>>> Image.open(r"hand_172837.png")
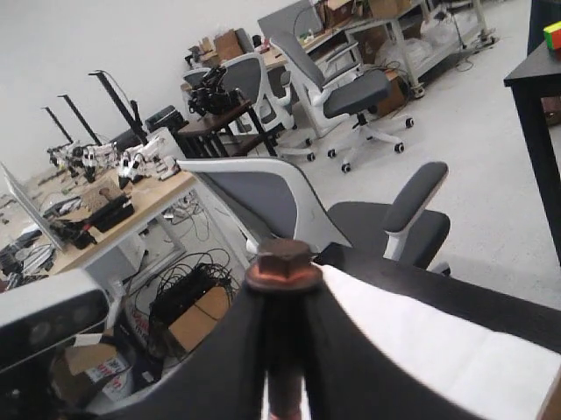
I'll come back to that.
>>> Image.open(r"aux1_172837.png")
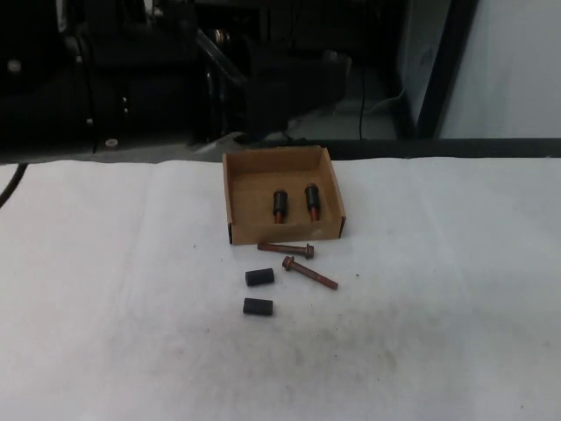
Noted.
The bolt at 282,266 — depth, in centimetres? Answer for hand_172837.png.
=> 10 cm
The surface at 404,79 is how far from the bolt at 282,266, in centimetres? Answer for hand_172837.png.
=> 349 cm
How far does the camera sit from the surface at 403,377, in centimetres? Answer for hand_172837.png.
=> 7 cm
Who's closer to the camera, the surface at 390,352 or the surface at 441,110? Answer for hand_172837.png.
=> the surface at 390,352
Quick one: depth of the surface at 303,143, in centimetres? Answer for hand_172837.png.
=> 376 cm
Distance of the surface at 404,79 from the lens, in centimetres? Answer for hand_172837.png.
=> 335 cm
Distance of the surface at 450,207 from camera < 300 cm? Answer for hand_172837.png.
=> yes
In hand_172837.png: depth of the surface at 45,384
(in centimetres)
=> 21 cm
